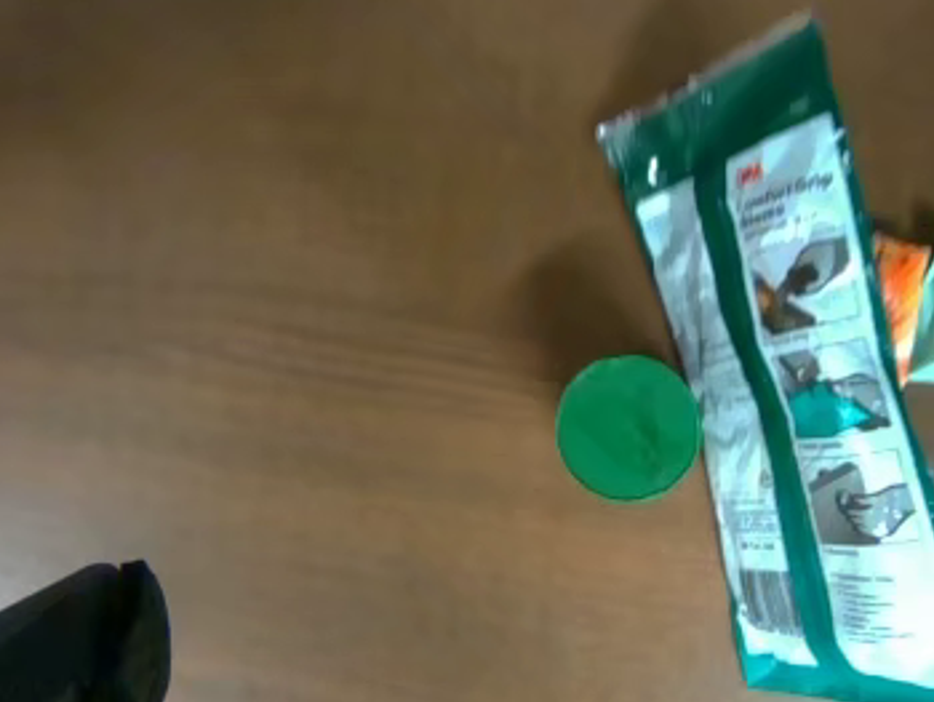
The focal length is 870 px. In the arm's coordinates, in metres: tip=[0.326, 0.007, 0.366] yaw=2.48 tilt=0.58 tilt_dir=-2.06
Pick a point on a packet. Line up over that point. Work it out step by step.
Packet: at (732, 164)
Going straight down, the gripper lands at: (647, 479)
Error right in the picture ≈ 0.041 m
Error up in the picture ≈ 0.145 m
Picture right, in the arm's axes = (cos(yaw), sin(yaw)) = (cos(2.48), sin(2.48)) = (-0.789, 0.614)
Picture up, in the arm's axes = (-sin(yaw), cos(yaw)) = (-0.614, -0.789)
Move = error right × picture right + error up × picture up = 0.041 × (-0.789, 0.614) + 0.145 × (-0.614, -0.789) = (-0.121, -0.089) m
Target = tip + move = (0.326, 0.007) + (-0.121, -0.089) = (0.205, -0.082) m
Length of the move = √((-0.121)² + (-0.089)²) = 0.150 m
Lined up already (within 0.02 m)? 0.150 ≥ 0.02, so no
